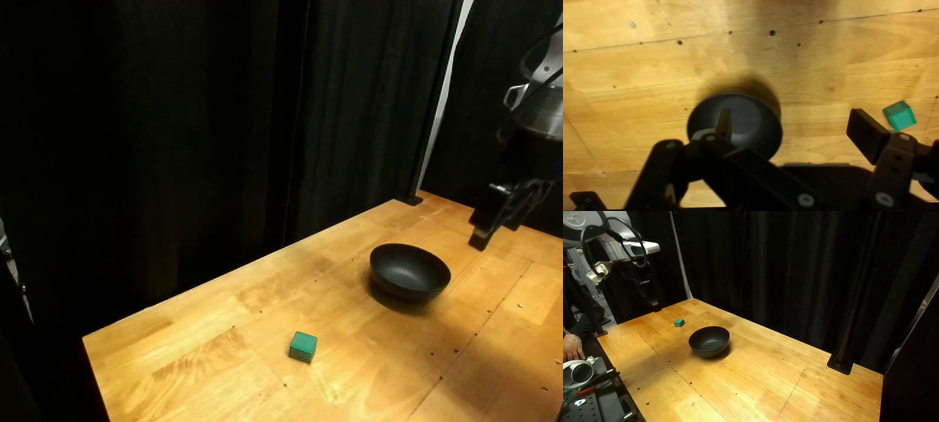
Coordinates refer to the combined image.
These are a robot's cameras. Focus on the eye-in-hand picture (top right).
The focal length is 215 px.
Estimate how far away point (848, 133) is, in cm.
16.2
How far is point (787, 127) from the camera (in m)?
0.44
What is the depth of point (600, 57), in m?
0.41
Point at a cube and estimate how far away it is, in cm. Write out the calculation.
Position in the image: (899, 115)
Edges: (894, 103), (905, 128)
Span in the image = sqrt((905 - 894)^2 + (128 - 103)^2) = 27 px
Real span: about 5.1 cm
Depth = focal length * real span / span in the image = 215 * 5.1 / 27 = 40.6 cm
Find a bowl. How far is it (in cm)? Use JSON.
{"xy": [751, 117], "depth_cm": 43.7}
